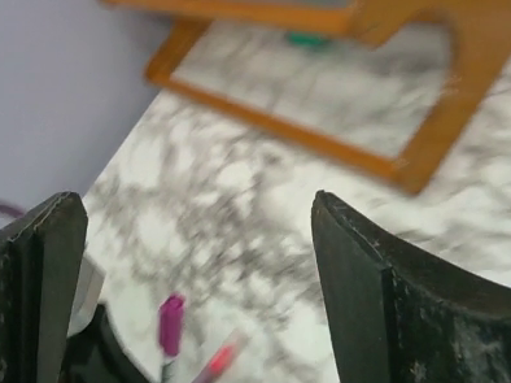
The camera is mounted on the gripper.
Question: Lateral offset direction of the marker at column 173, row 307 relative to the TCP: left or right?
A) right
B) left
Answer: B

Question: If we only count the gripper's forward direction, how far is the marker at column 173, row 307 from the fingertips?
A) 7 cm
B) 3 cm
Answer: B

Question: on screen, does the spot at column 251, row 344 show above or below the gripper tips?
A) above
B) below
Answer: B

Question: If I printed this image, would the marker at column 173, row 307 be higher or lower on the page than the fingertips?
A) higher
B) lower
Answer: B

